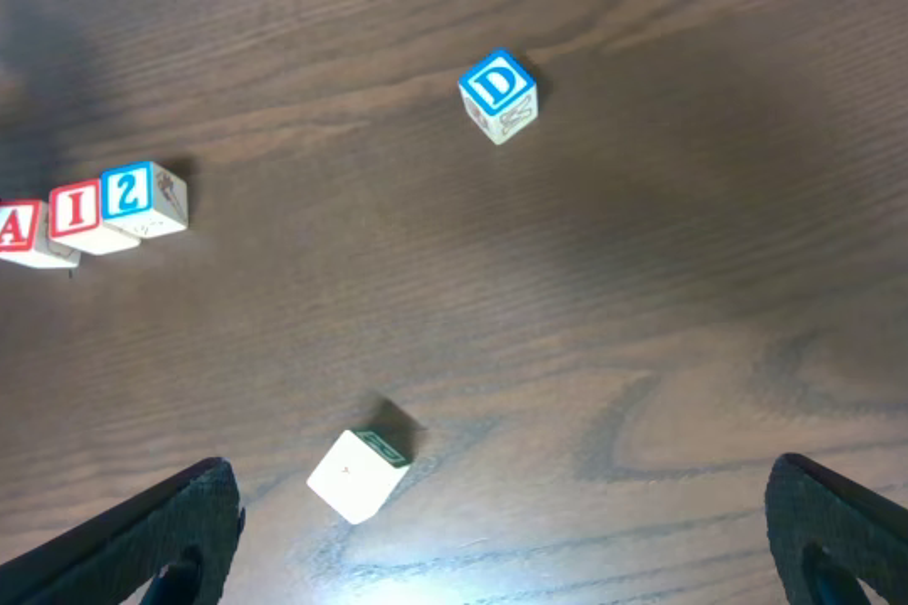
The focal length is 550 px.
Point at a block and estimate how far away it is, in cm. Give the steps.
Pixel: (496, 84)
Edge pixels: (477, 66), (524, 125)
Apparent size = √((524 - 477)² + (125 - 66)²) = 75 px
Physical size ≈ 3.9 cm
Distance from the camera = focal length × physical size / apparent size = 550 × 3.9 / 75 = 28.6 cm
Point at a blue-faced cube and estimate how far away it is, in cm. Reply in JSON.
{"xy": [147, 204], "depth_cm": 28.4}
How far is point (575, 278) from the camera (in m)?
0.281
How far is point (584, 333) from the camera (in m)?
0.275
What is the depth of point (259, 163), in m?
0.317
